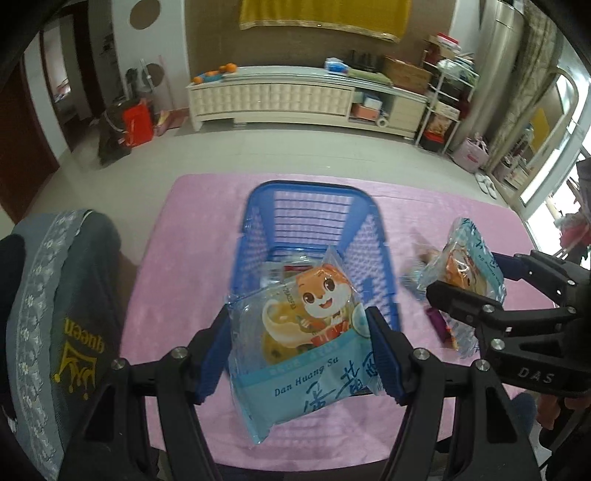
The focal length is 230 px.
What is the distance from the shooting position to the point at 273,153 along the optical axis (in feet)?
4.116

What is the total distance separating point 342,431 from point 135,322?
0.361 meters

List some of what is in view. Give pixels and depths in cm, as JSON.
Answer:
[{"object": "light-blue snack pack", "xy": [303, 340], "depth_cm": 9.4}, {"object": "blue plastic basket", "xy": [314, 222], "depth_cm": 35.6}, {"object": "pink tablecloth", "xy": [192, 229], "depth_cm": 40.1}, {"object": "white sideboard", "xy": [296, 96], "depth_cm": 125.0}]

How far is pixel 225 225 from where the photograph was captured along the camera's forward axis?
41.2cm

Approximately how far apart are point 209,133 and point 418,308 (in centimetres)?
162.2

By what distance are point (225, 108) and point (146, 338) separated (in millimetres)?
1512

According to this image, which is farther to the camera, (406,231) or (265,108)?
(265,108)

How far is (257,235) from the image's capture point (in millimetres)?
304

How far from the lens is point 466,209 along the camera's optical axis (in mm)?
508

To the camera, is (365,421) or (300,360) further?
(365,421)

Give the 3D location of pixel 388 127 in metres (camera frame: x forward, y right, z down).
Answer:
(1.436, 0.676, -0.906)

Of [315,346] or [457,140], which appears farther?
[457,140]

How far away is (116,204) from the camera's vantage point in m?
1.000

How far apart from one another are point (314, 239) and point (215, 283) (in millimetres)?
181

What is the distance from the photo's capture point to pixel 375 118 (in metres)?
1.383

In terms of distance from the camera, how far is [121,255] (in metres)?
0.563

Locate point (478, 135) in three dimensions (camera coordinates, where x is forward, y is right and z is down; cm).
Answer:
(124.1, 147.8, -91.8)

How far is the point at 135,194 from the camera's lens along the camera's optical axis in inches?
40.92
